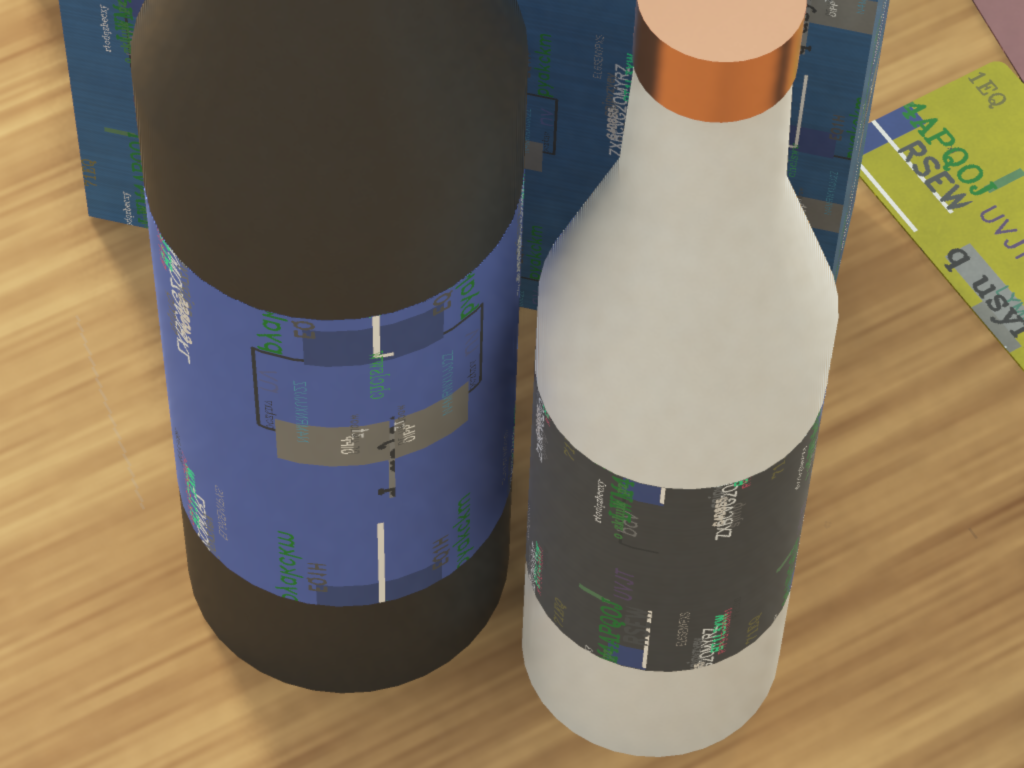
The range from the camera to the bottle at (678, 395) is 65.6 cm.
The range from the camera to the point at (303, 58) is 61.1 cm.
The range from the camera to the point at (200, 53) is 62.1 cm.
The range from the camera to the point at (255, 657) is 78.1 cm.
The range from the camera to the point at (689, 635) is 72.9 cm.
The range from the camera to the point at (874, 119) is 87.9 cm.
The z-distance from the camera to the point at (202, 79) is 62.3 cm.
